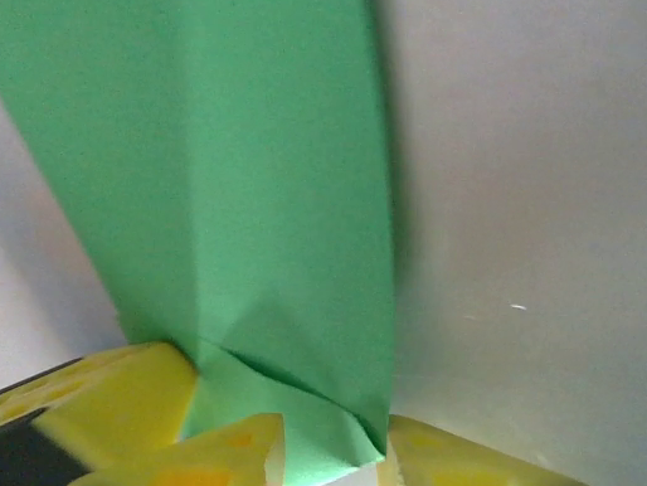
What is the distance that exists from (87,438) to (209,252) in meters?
0.050

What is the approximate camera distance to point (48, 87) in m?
0.119

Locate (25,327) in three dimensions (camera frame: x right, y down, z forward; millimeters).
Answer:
(-141, 40, 231)

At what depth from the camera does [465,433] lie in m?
0.089

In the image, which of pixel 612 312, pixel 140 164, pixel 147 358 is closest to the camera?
pixel 612 312

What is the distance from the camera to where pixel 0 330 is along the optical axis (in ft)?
0.869

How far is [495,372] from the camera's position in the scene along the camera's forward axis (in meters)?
0.079

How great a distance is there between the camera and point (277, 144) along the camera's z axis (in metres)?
0.082

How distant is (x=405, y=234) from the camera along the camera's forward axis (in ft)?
0.252

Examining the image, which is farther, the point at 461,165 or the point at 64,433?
the point at 64,433

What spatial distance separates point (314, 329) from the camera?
0.317 ft

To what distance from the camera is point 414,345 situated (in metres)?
0.087

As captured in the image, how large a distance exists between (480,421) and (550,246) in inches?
1.48

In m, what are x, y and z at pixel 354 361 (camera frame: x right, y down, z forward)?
(0.006, 0.023, 0.094)

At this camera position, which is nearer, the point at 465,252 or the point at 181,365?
the point at 465,252

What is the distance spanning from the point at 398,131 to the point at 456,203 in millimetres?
13

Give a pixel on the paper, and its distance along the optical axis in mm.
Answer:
[264,185], 88 mm

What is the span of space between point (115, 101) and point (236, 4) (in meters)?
0.044
